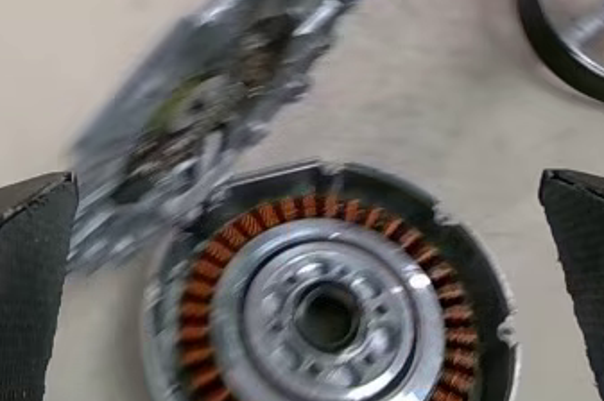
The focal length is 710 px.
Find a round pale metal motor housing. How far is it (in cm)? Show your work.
Position in the image: (330, 355)
Opposite edges: (147, 377), (511, 309)
Apparent span = √((511 − 147)² + (377 − 309)²) = 370 px
Physical span ≈ 9.6 cm
Depth = focal length × physical span ÷ apparent span = 710 × 9.6 ÷ 370 = 18.4 cm
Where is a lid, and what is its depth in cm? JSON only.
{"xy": [207, 92], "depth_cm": 16.1}
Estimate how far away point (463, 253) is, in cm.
19.8
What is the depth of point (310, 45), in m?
0.18
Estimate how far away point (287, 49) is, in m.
0.17
